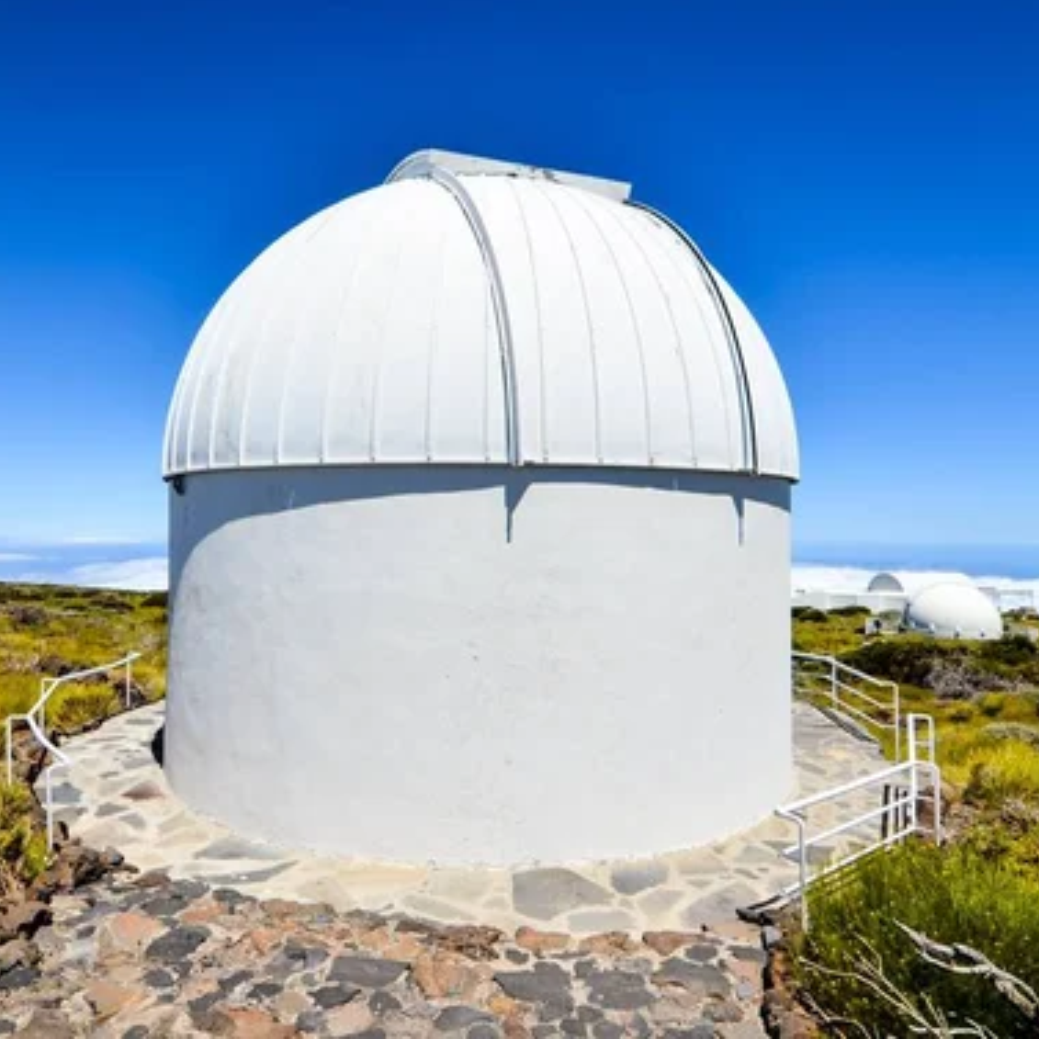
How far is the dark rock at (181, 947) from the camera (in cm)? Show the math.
Edges: (151, 959), (203, 927)
Actual size ≈ 37.0 cm
Size in pixels = √((203 - 151)² + (959 - 927)²) = 61 px
Focal length ≈ 870 px
Distance = focal length · actual size / size in pixels = 870 · 37.0 / 61 = 527.7 cm
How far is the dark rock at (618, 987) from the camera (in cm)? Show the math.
Edges: (588, 994), (651, 994)
Actual size ≈ 34.6 cm
Size in pixels = 651 - 588 = 63 px
Distance = focal length · actual size / size in pixels = 870 · 34.6 / 63 = 477.8 cm
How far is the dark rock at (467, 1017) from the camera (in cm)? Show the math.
Edges: (434, 1024), (492, 1019)
Actual size ≈ 30.4 cm
Size in pixels = √((492 - 434)² + (1024 - 1019)²) = 58 px
Distance = focal length · actual size / size in pixels = 870 · 30.4 / 58 = 456.0 cm
